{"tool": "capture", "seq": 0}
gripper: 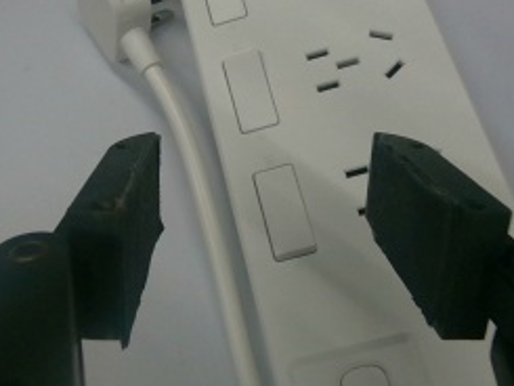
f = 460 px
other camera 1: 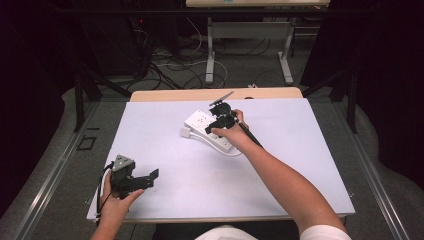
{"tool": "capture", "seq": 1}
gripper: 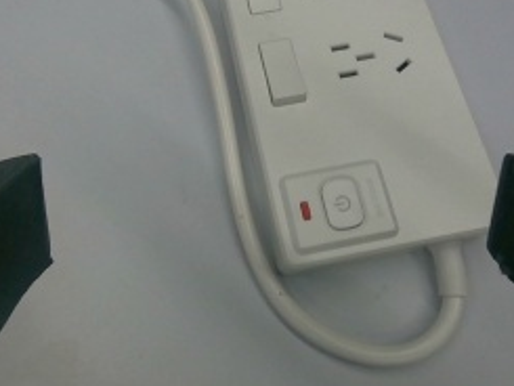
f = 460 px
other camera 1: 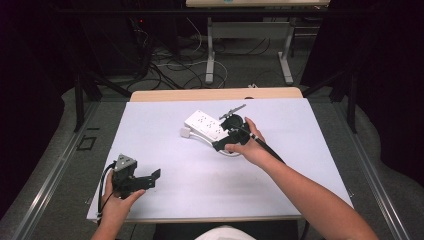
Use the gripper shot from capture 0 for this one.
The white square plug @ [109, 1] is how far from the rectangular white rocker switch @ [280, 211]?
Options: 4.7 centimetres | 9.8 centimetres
9.8 centimetres
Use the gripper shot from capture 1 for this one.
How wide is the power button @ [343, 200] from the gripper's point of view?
1.3 centimetres
